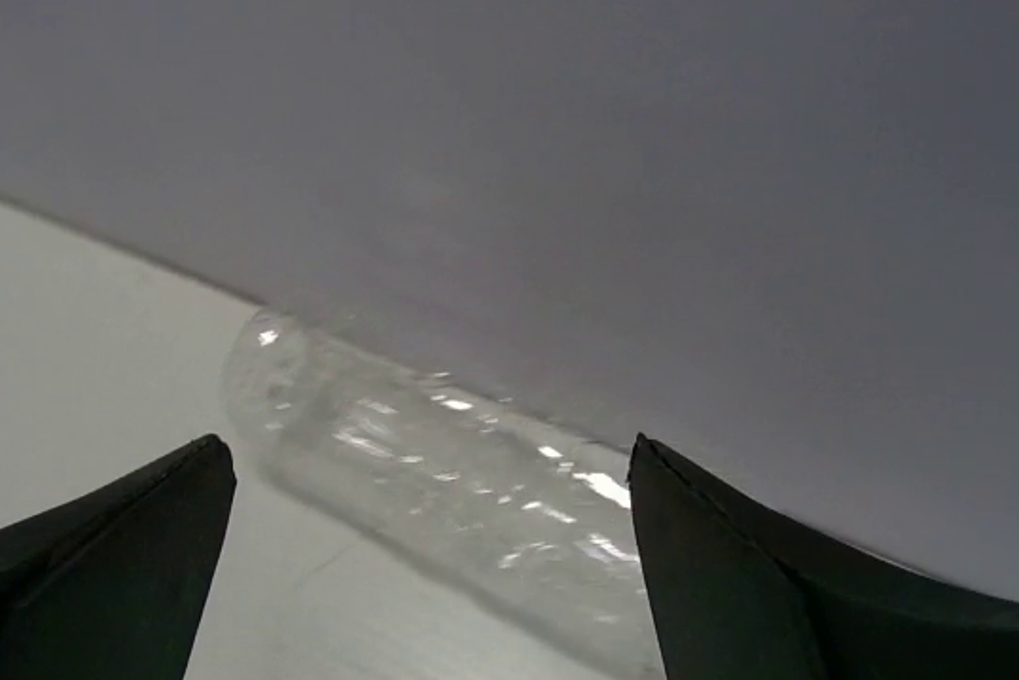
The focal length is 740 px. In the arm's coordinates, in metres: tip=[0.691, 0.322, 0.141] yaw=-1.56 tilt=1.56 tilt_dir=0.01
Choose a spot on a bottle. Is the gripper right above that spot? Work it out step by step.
Bottle: at (508, 506)
Going straight down, the gripper lands at: (475, 644)
Offset right in the picture: about 0.013 m
Offset up in the picture: about 0.048 m
Picture right, in the arm's axes = (cos(yaw), sin(yaw)) = (cos(-1.56), sin(-1.56)) = (0.011, -1.000)
Picture up, in the arm's axes = (-sin(yaw), cos(yaw)) = (1.000, 0.011)
Move = offset right * picture right + offset up * picture up = 0.013 * (0.011, -1.000) + 0.048 * (1.000, 0.011) = (0.048, -0.012) m
New position = tip + move = (0.691, 0.322) + (0.048, -0.012) = (0.739, 0.310) m
Distance to move = sqrt(0.048^2 + (-0.012)^2) = 0.049 m
Lined up (within 0.02 m)? 0.049 >= 0.02, so no
